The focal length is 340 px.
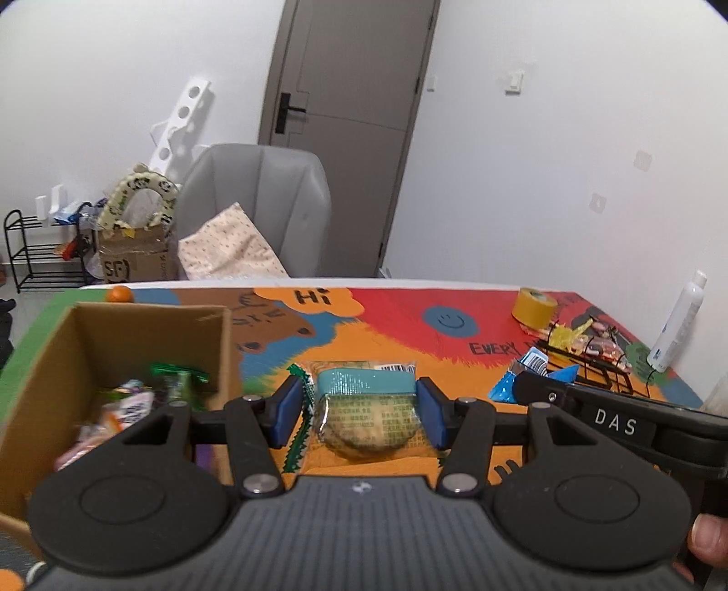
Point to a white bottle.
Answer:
(678, 323)

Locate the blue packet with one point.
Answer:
(509, 387)

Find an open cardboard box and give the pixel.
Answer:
[41,377]

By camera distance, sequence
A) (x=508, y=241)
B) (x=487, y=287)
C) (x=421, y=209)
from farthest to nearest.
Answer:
1. (x=421, y=209)
2. (x=508, y=241)
3. (x=487, y=287)

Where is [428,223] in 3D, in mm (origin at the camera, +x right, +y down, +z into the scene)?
(347, -417, 1711)

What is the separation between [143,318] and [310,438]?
20.7cm

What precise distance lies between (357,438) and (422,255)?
171.0 centimetres

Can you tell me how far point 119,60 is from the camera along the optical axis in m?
1.08

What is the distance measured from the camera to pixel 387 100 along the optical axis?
1.70 m

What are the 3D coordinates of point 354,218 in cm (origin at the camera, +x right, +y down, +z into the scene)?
(-4.3, -52.4, 204.8)

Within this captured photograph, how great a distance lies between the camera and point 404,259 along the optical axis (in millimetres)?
1972

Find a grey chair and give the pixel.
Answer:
(259, 204)

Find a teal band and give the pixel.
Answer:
(367, 382)

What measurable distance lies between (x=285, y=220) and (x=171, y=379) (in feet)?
2.69

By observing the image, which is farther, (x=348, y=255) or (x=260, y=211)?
(x=348, y=255)

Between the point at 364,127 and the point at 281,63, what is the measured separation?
60.8 centimetres

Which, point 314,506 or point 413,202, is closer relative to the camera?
point 314,506

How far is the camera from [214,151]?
905 millimetres

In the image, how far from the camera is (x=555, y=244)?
37.29 inches

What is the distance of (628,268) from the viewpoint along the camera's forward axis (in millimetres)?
692

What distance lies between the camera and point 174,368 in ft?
0.88

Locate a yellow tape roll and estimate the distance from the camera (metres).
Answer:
(535, 309), 0.549 metres

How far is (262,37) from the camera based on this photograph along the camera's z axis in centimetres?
131.4
